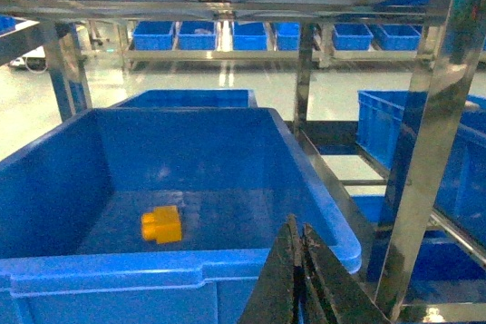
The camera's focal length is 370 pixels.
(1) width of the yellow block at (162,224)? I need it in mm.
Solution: 60 mm
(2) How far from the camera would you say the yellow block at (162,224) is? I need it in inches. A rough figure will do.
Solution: 22 in
